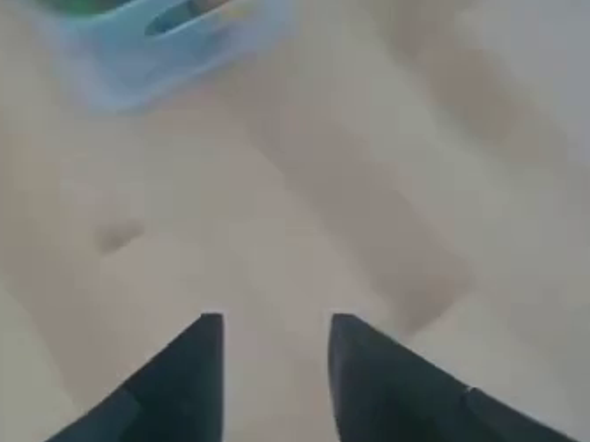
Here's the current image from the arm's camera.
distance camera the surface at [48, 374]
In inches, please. about 9.5 inches
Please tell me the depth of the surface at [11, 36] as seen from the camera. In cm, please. about 29.9 centimeters
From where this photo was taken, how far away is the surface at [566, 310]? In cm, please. about 29.9 centimeters
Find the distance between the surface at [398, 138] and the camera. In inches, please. about 12.5 inches
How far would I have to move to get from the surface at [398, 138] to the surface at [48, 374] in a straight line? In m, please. about 0.214 meters
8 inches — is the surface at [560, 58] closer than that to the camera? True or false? false
